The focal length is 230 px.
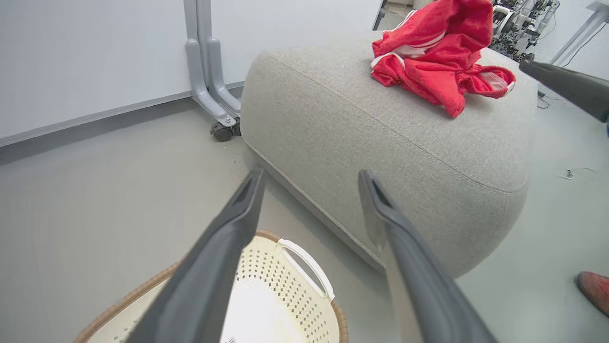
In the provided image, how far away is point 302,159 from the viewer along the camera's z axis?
0.45 metres

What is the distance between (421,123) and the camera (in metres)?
0.34

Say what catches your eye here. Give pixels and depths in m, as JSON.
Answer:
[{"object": "seat", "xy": [381, 134], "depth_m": 0.345}, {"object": "wheeled grey partition leg", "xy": [201, 84], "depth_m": 0.738}, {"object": "basket", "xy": [286, 286], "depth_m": 0.398}]

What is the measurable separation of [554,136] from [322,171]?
1753 millimetres

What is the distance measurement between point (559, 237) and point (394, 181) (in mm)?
851

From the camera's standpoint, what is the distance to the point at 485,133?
0.34 metres

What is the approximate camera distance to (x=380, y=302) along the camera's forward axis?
48.1cm

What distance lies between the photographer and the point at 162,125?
71.1 cm

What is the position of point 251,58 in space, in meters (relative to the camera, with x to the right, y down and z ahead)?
(-0.198, -0.382, 0.839)

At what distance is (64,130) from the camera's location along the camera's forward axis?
1.995ft

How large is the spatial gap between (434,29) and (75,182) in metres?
0.79

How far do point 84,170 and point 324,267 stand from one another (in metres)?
0.62

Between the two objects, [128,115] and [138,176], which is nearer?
[138,176]

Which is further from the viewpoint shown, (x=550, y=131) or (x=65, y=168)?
(x=550, y=131)

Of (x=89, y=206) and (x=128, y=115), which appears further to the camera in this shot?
(x=128, y=115)

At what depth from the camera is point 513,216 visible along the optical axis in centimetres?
30.5

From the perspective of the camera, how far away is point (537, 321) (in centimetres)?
51.3

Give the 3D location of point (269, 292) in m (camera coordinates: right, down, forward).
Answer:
(-0.068, 0.238, 0.429)
